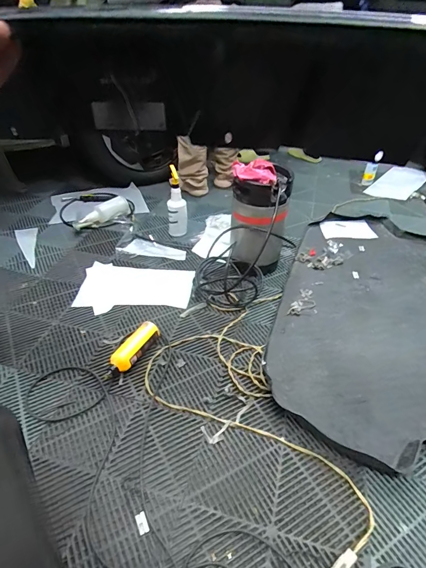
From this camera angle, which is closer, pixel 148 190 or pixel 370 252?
pixel 370 252

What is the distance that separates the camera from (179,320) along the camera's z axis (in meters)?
1.158

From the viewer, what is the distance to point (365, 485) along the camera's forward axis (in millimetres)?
794

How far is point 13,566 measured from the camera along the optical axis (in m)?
0.377

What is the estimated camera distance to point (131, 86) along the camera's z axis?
18.31 inches

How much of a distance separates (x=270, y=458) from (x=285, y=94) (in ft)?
2.513

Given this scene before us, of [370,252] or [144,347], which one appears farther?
[370,252]

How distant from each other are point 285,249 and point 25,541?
1.223 meters

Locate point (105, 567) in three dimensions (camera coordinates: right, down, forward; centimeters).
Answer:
(-20.3, 53.7, 66.7)

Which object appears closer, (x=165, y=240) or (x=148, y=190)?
(x=165, y=240)

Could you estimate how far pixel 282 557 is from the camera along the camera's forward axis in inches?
27.12

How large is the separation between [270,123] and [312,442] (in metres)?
0.746

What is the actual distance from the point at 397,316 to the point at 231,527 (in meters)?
0.822

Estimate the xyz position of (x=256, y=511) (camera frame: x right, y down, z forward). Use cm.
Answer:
(9.3, 48.6, 75.2)

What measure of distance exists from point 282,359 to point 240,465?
0.319 meters

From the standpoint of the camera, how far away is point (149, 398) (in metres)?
0.932

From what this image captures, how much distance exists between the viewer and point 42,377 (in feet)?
3.125

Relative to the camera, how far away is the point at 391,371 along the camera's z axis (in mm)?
1009

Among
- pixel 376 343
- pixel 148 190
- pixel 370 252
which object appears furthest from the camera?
pixel 148 190

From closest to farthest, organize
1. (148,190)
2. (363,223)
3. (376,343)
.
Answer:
1. (376,343)
2. (363,223)
3. (148,190)

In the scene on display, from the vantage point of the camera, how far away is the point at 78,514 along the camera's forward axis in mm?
728

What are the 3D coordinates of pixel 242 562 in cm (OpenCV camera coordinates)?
(5.7, 54.0, 68.3)

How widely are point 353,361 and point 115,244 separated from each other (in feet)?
3.195
